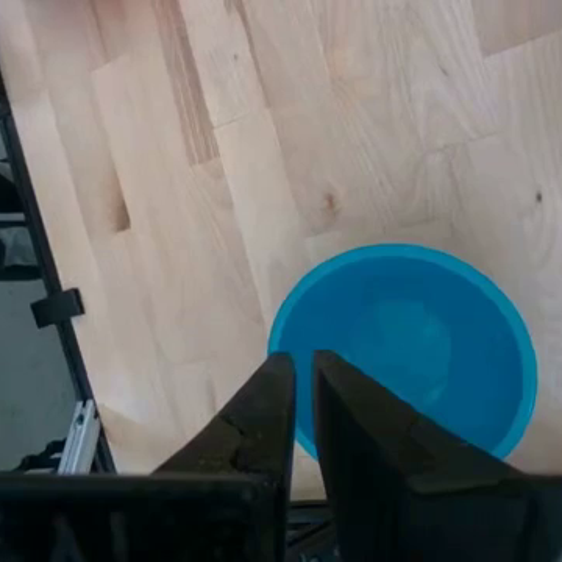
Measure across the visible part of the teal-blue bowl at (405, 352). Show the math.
True size ≈ 14.9 cm
Edge pixels: (267, 352), (534, 350)
Size in pixels = √((534 − 267)² + (352 − 350)²) = 267 px
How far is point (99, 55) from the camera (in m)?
0.409
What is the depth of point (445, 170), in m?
0.326
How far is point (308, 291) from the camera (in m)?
0.309
